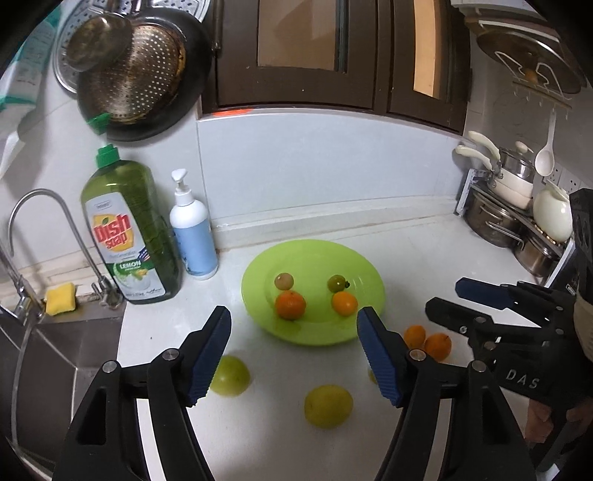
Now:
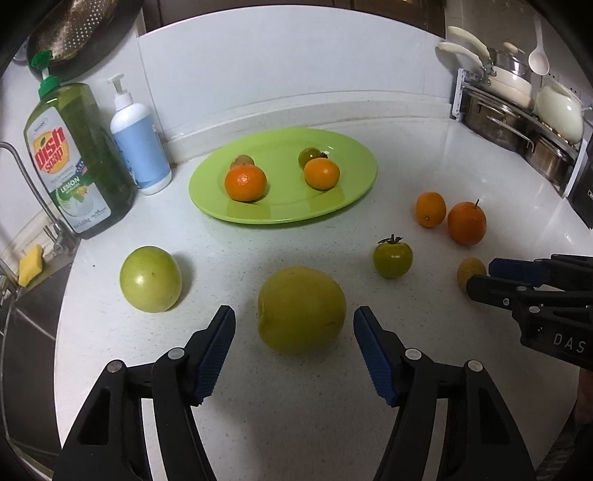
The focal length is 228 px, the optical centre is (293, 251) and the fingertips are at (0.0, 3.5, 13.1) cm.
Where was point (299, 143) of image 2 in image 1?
[329, 266]
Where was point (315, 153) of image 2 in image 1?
[341, 281]
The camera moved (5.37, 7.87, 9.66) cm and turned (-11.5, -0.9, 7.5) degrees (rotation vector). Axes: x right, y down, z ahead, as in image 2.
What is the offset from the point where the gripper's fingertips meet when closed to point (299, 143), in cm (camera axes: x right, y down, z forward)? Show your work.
Match in image 1: (329, 266)
Lens distortion: too large to triangulate
Depth by eye ~ 30.4 cm
Right of the camera ~ 0.9 cm
Down from the camera ~ -15.6 cm
Offset = (right, down, depth) - fingertips = (0.9, -15.6, 30.4) - (0.0, 3.5, 13.1) = (0.9, -19.1, 17.3) cm
Is that point where the fingertips would close? no
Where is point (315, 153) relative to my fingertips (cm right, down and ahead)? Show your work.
Match in image 1: (341, 281)
Lens distortion: too large to triangulate
Depth by eye ~ 24.0 cm
Right of the camera ~ 2.4 cm
Down from the camera ~ -11.0 cm
Offset = (right, down, depth) - fingertips = (2.4, -11.0, 24.0) - (0.0, 3.5, 13.1) = (2.4, -14.5, 10.9) cm
Is that point where the fingertips would close? no
